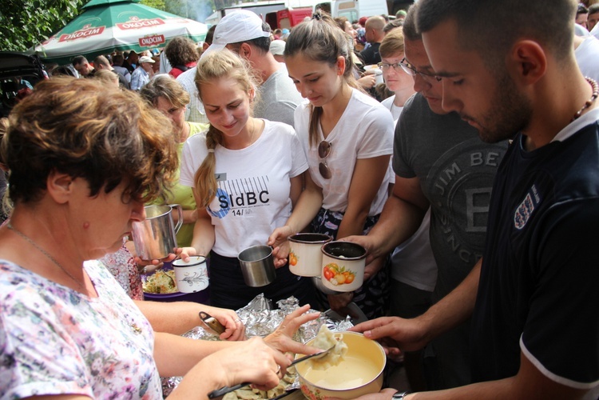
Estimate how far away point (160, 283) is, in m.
2.61
